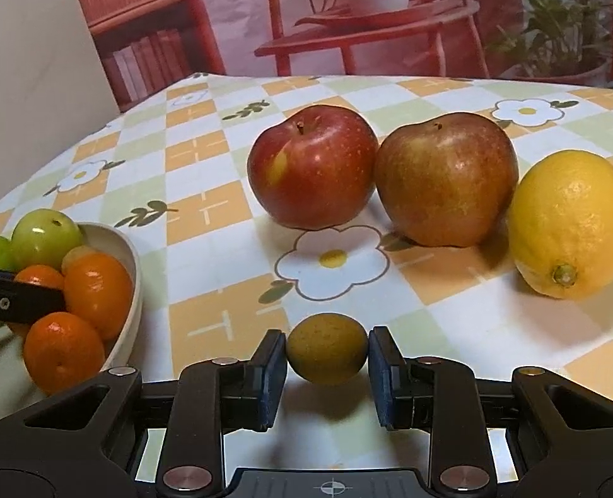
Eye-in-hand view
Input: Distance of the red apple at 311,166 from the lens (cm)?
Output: 21.4 cm.
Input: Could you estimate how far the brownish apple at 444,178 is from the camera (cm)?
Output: 18.3 cm.
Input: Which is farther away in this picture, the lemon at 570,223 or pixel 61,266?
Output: Pixel 61,266.
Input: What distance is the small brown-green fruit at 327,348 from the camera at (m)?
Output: 0.134 m.
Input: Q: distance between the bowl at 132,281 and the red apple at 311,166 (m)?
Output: 0.101 m.
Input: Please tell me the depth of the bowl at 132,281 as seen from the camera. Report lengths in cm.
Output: 21.4 cm.
